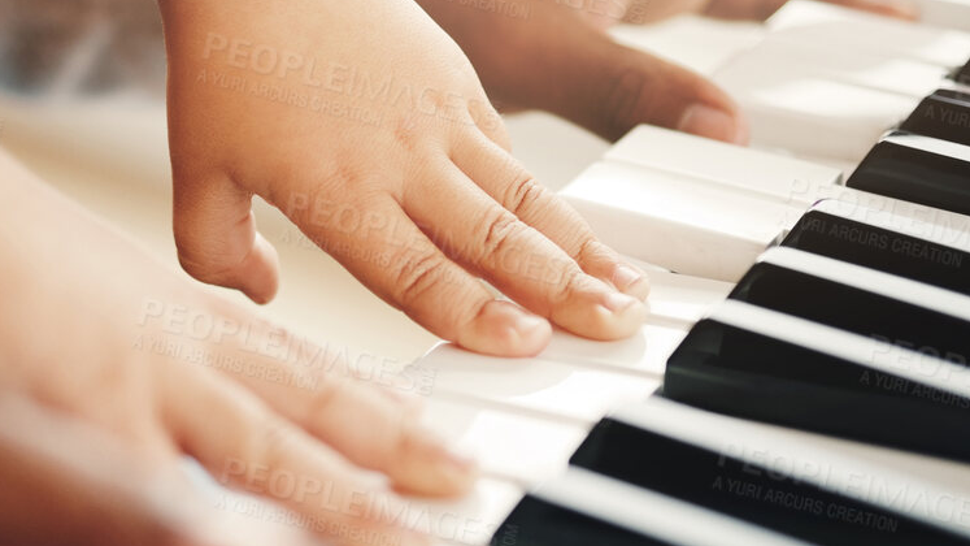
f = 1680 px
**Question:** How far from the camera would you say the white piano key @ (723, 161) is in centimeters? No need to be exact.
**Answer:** 35 cm from the camera.

